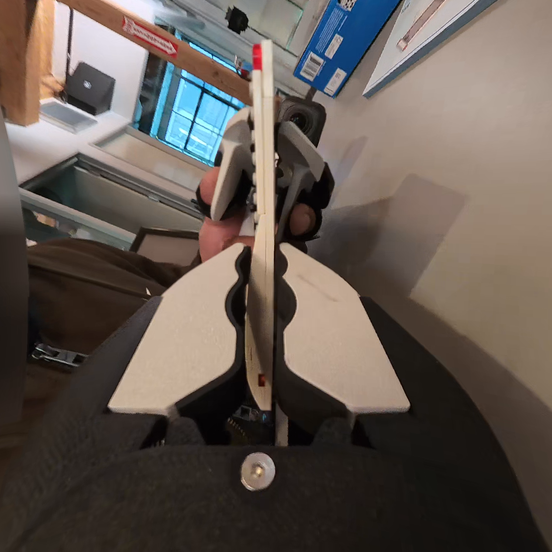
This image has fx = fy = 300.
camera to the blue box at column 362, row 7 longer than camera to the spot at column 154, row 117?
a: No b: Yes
a
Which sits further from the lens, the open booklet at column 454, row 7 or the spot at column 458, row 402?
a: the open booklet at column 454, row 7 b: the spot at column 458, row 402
a
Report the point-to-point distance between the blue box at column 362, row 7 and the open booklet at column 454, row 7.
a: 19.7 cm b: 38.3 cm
a
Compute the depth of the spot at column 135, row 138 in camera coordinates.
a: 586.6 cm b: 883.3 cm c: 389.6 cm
c
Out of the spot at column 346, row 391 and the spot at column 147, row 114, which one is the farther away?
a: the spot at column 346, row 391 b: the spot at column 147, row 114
b
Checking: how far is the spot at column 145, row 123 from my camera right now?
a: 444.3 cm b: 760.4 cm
a
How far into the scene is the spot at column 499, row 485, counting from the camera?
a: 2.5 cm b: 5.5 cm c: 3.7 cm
b
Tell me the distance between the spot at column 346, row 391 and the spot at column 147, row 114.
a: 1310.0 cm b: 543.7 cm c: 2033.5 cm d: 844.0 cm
b
